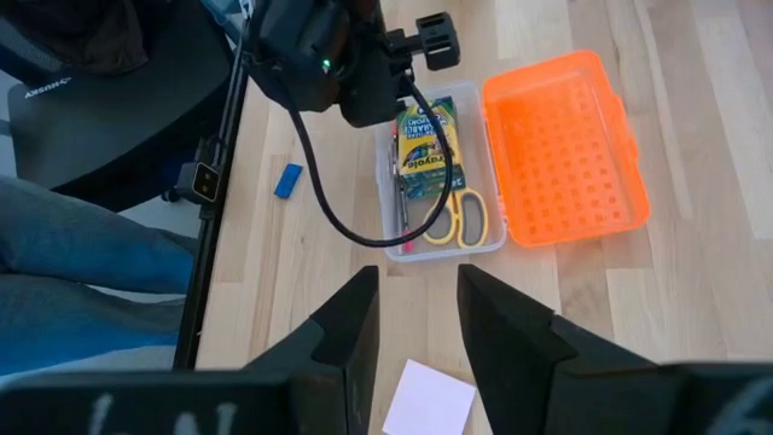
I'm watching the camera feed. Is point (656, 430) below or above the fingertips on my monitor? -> Below.
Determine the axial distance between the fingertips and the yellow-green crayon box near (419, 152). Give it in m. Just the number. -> 0.359
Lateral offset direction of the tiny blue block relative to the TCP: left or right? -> left
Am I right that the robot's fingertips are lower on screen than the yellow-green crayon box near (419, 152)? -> Yes.
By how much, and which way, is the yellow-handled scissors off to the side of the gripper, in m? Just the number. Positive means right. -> 0.079
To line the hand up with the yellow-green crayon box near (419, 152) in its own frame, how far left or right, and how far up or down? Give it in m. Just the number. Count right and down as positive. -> 0.029, 0.035
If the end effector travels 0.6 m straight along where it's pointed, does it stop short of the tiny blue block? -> No.
